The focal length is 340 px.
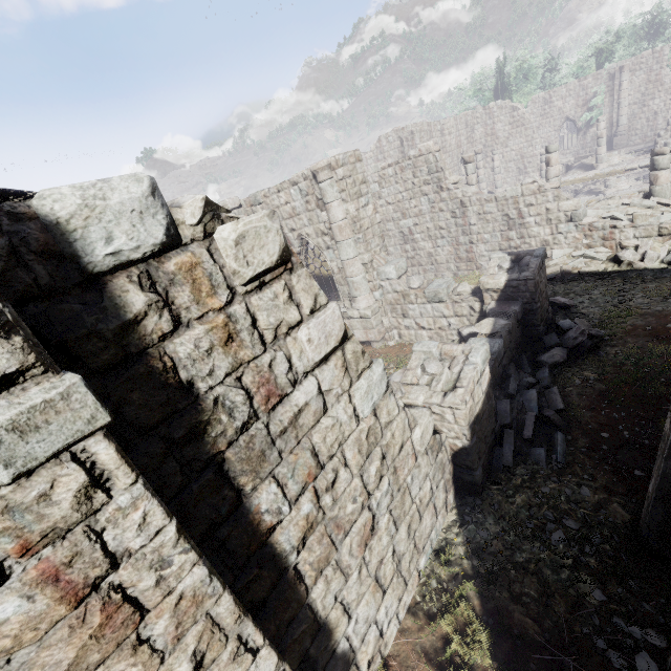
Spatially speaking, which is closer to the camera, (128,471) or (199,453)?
(128,471)

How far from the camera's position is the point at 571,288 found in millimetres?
11570

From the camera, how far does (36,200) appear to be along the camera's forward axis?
1642mm

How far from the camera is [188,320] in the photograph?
2.26 metres

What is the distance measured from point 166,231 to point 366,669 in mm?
5278

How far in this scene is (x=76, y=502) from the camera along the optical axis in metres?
1.50

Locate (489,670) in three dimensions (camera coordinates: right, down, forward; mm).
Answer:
(1780, 3883, 3889)

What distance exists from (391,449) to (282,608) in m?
2.04

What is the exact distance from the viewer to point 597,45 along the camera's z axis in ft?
107

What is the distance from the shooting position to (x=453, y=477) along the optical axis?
19.5 feet

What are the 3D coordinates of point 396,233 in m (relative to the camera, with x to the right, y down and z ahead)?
(3.21, -5.35, 17.56)

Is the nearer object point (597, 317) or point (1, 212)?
point (1, 212)

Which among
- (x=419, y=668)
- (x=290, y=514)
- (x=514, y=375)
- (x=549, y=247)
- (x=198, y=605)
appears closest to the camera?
(x=198, y=605)

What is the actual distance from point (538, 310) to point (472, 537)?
233 inches

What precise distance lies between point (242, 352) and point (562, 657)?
501 centimetres

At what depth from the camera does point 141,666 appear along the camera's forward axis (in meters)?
1.73

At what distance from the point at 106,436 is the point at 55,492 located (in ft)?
0.89

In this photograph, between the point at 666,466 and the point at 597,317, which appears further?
the point at 597,317

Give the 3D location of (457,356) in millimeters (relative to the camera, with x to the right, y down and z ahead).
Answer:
(2190, 385, 6016)

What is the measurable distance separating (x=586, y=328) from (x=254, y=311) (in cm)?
962

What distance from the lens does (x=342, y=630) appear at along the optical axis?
3.67 m

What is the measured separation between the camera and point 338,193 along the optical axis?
10.4 meters

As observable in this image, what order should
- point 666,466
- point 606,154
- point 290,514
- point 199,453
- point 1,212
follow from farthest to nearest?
1. point 606,154
2. point 666,466
3. point 290,514
4. point 199,453
5. point 1,212
